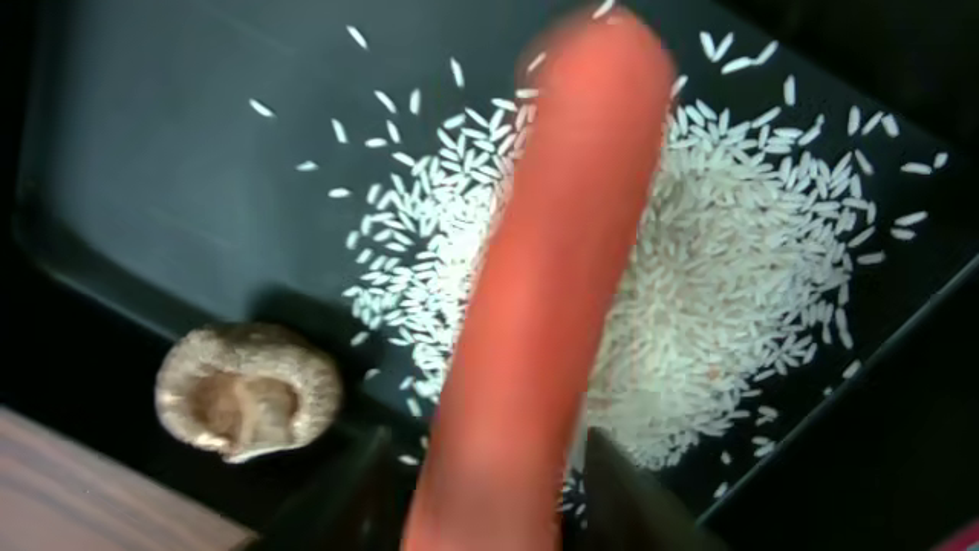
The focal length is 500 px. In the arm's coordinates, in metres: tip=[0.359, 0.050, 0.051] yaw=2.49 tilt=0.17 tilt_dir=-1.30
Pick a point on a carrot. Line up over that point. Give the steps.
Carrot: at (534, 276)
Spot straight below the gripper: (496, 399)
Error right in the image ≈ 0.006 m
Error up in the image ≈ 0.026 m
Image right, in the arm's axes = (cos(yaw), sin(yaw)) = (cos(2.49), sin(2.49)) = (-0.795, 0.606)
Image up, in the arm's axes = (-sin(yaw), cos(yaw)) = (-0.606, -0.795)
Move = error right · image right + error up · image up = 0.006 · (-0.795, 0.606) + 0.026 · (-0.606, -0.795) = (-0.021, -0.017) m
Target = tip + move = (0.359, 0.050) + (-0.021, -0.017) = (0.338, 0.033) m
Distance to move = √((-0.021)² + (-0.017)²) = 0.027 m
Lined up already (within 0.02 m)? 0.027 ≥ 0.02, so no
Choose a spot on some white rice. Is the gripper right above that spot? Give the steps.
White rice: at (719, 276)
Spot straight below the gripper: (496, 399)
Error right in the image ≈ 0.056 m
Error up in the image ≈ 0.019 m
Image right, in the arm's axes = (cos(yaw), sin(yaw)) = (cos(2.49), sin(2.49)) = (-0.795, 0.606)
Image up, in the arm's axes = (-sin(yaw), cos(yaw)) = (-0.606, -0.795)
Move = error right · image right + error up · image up = 0.056 · (-0.795, 0.606) + 0.019 · (-0.606, -0.795) = (-0.056, 0.019) m
Target = tip + move = (0.359, 0.050) + (-0.056, 0.019) = (0.303, 0.069) m
Distance to move = √((-0.056)² + 0.019²) = 0.059 m
Lined up (within 0.02 m)? 0.059 ≥ 0.02, so no
